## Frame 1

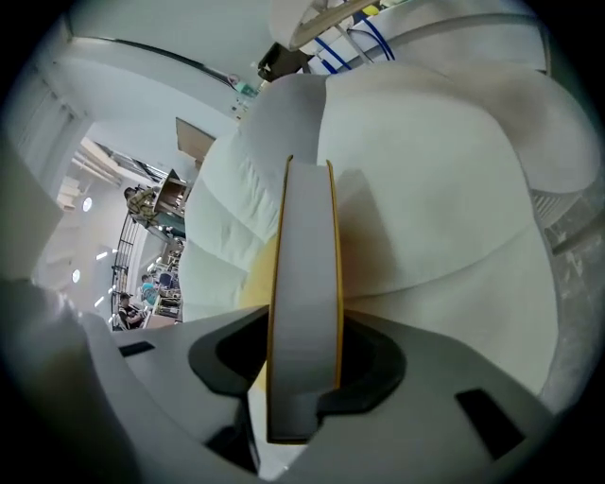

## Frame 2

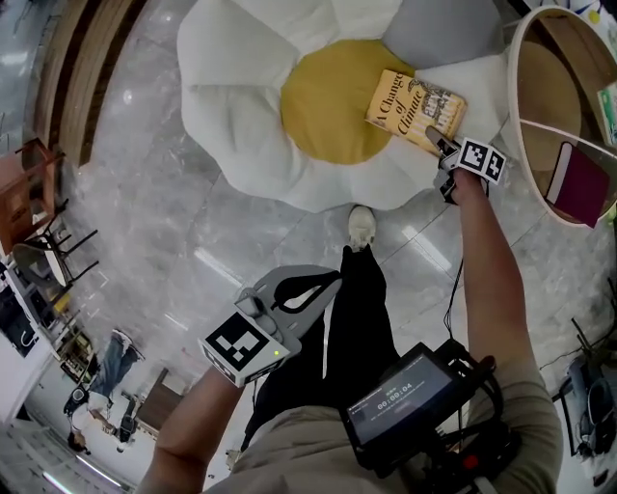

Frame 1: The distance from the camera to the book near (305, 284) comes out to 8 cm.
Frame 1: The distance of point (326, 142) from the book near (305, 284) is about 18 cm.
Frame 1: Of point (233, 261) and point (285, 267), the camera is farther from point (233, 261).
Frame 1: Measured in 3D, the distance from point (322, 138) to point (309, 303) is 20 cm.
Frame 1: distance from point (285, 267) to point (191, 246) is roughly 62 cm
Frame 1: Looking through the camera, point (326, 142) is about 16 cm away.
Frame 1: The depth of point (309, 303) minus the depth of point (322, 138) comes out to -10 cm.
